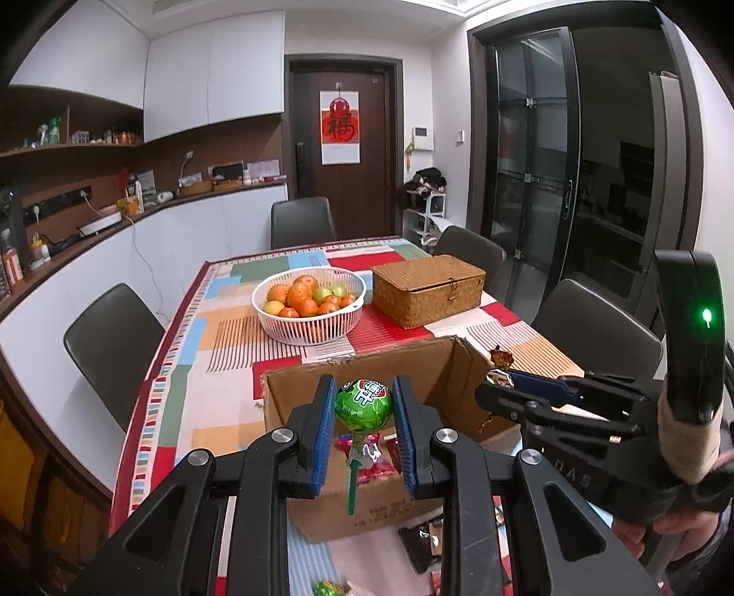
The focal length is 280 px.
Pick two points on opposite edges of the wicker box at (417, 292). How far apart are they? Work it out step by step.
Physical size ≈ 28.7 cm
Endpoints: (372, 301), (485, 280)
Size in the image = √((485 − 372)² + (301 − 280)²) = 115 px
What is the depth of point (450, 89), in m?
1.617
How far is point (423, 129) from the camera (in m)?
1.996
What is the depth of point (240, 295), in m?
0.772
